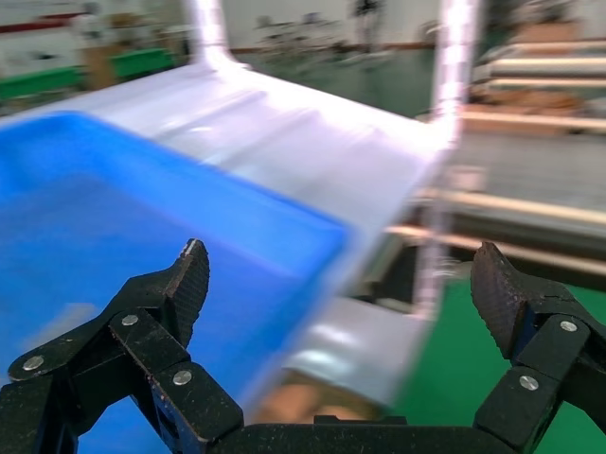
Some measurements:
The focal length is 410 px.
For this image, determine the depth of the point at <445, 206>. A rough figure will do. Spell it out.
=> Sixty-seven centimetres
Between the tray near <59, 218> and the point at <271, 296>, how far is it? A rough figure will do. Spell it out.
=> Twenty-three centimetres
Looking at this photo, what's the depth of the tray near <59, 218>? A rough figure will do. Spell it out.
=> Forty-one centimetres
What is the Euclidean distance between the point at <455, 177> and the point at <490, 71>? A rough figure will do. Spell it out.
=> One hundred eighty-two centimetres
How far is the point at <511, 58> from where the picture was taken? A rough figure will do. Spell it out.
=> Two hundred forty-nine centimetres
Nearer to camera: the point at <455, 177>, or the point at <549, 41>?
=> The point at <455, 177>
i need the depth for the point at <271, 296>
A rough figure will do. Spell it out.
=> Thirty-four centimetres
